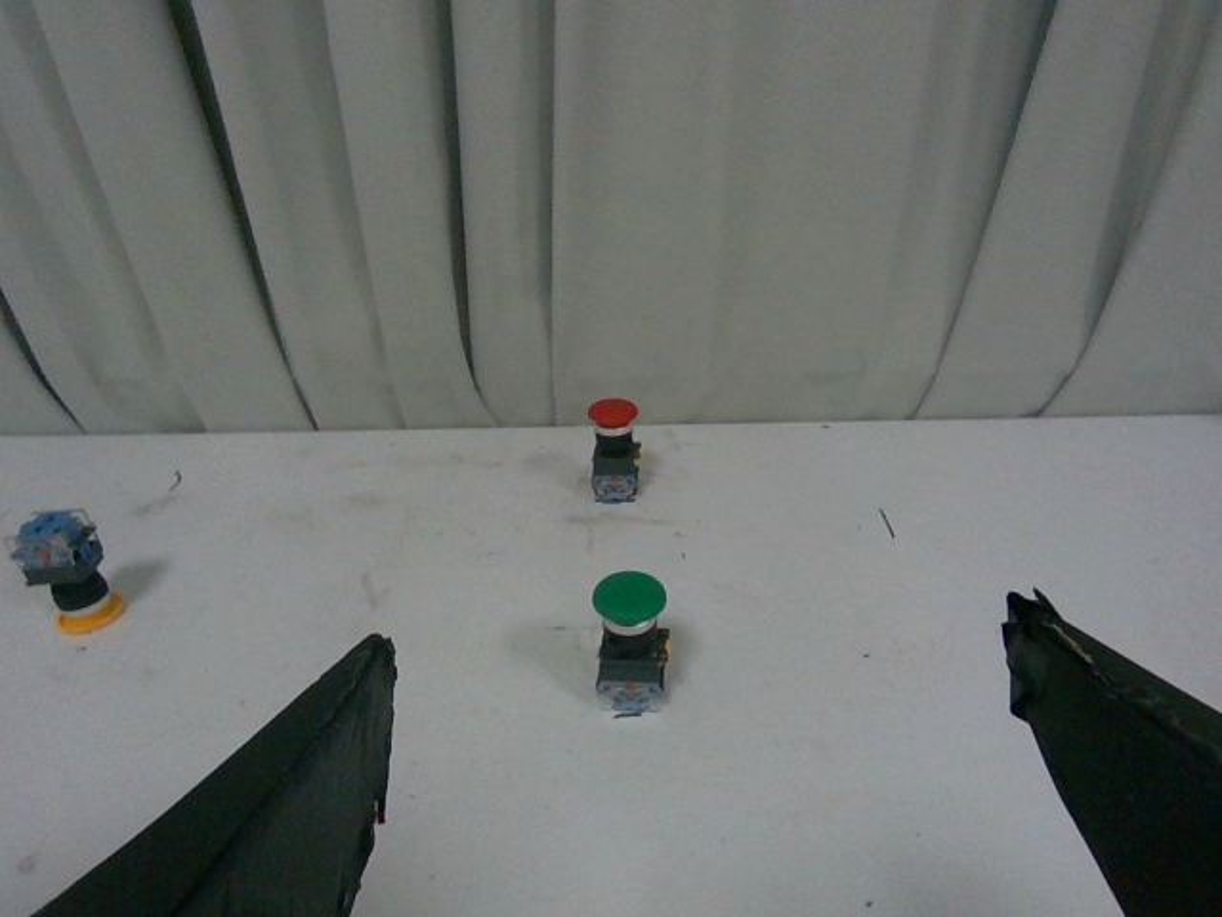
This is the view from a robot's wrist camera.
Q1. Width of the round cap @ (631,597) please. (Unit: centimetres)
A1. Somewhere near 3.8 cm.

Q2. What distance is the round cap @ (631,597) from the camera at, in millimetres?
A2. Depth: 397 mm.

